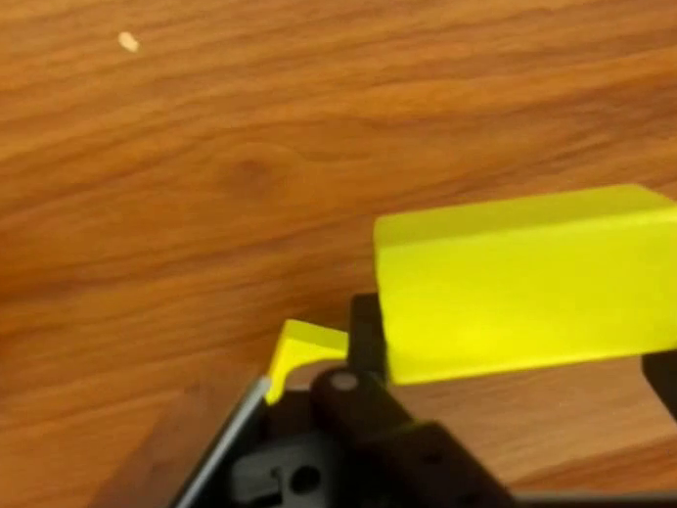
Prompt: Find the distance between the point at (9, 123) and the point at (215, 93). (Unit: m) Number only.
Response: 0.060

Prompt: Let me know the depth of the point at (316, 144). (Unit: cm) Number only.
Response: 22.3

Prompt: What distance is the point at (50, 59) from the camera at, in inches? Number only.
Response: 8.4

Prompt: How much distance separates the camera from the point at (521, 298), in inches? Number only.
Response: 5.3

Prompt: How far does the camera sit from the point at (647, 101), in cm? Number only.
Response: 22.0

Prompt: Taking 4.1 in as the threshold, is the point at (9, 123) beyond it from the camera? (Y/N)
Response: Y

